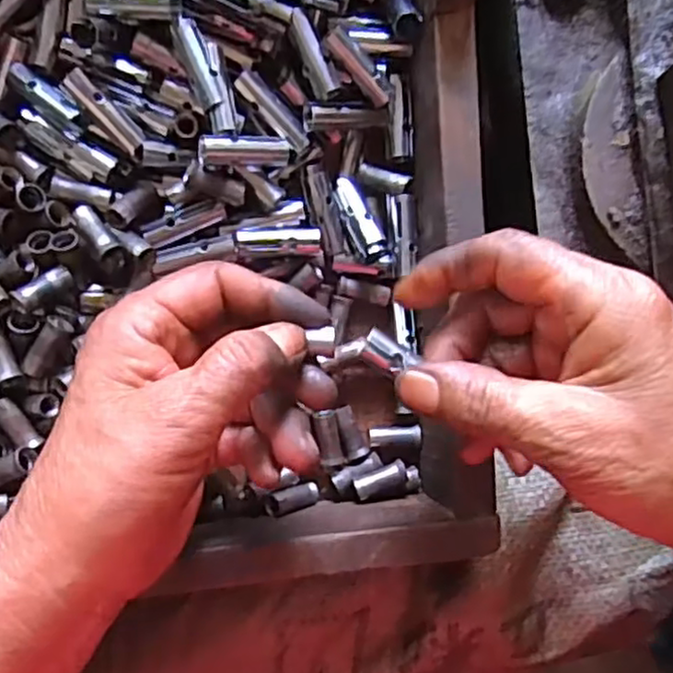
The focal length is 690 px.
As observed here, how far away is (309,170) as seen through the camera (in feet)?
1.008

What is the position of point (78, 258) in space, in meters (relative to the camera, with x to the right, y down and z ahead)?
(-0.108, -0.032, 0.288)

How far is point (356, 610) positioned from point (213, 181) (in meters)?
0.207

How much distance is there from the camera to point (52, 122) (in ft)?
0.942

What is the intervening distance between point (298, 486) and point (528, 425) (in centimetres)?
13.6

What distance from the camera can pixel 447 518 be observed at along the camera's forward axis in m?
0.285

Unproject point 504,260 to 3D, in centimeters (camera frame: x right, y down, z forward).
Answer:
(5.5, -2.5, 22.7)

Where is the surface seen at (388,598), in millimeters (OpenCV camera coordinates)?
(25, 125, 323)

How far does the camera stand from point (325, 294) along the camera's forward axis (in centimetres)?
31.8

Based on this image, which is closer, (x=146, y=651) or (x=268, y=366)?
(x=268, y=366)

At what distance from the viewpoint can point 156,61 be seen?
0.952ft

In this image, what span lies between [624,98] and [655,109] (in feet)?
0.048

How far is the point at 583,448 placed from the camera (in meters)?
0.206

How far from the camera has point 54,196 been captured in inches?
11.42

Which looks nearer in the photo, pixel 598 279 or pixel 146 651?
pixel 598 279

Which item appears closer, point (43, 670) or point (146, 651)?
point (43, 670)

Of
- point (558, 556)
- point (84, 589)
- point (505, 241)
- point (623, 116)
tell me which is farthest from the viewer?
point (558, 556)

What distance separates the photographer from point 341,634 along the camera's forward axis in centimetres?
32.4

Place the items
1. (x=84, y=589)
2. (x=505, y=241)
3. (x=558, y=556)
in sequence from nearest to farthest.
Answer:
(x=84, y=589)
(x=505, y=241)
(x=558, y=556)

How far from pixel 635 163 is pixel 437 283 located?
115mm

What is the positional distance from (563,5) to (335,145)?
0.377 feet

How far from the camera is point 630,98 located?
291mm

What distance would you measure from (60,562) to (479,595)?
18.9cm
